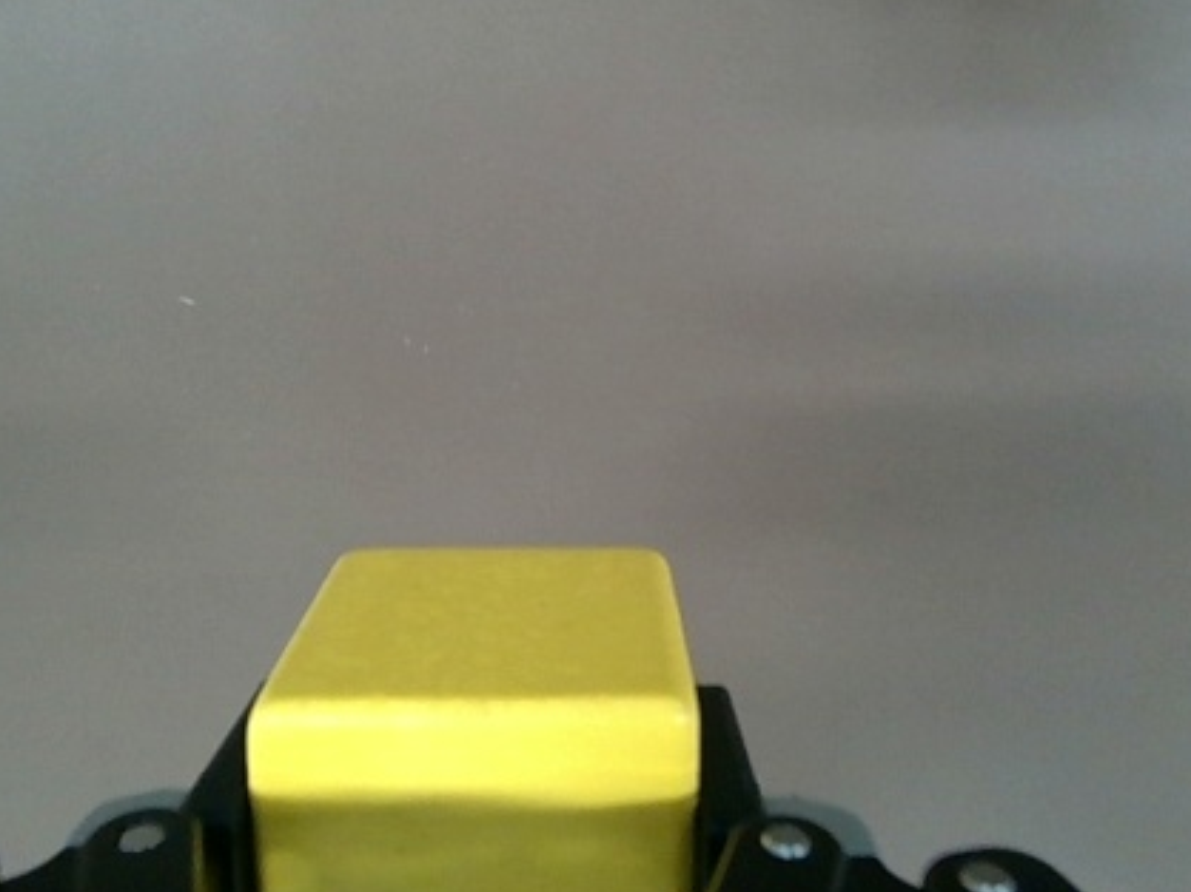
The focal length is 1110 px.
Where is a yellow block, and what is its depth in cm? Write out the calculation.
Pixel: (474, 722)
Edges: (252, 786), (696, 786)
Size in the image = 696 − 252 = 444 px
True size ≈ 5.2 cm
Distance from the camera = focal length × true size / size in the image = 1110 × 5.2 / 444 = 13.0 cm
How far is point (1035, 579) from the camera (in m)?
0.554
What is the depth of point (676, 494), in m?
0.534
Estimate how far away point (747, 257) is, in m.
0.508
